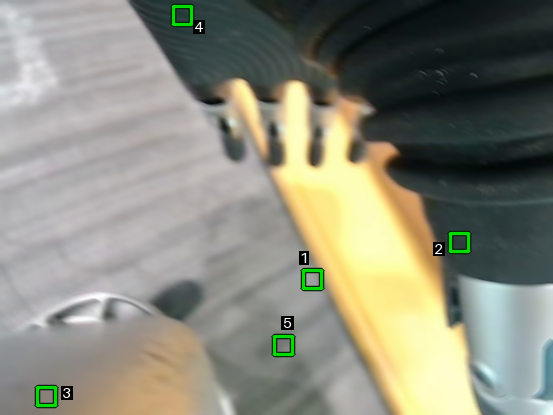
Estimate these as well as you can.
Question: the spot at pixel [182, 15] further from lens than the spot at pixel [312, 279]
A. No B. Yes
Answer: A.

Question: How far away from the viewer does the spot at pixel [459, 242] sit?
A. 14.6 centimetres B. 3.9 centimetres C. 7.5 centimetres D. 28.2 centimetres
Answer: C.

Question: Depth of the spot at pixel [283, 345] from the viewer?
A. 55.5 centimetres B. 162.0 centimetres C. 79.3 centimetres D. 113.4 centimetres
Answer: A.

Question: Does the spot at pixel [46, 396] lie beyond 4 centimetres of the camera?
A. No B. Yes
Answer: B.

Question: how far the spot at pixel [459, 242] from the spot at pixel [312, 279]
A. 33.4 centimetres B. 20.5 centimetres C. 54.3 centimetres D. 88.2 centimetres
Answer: C.

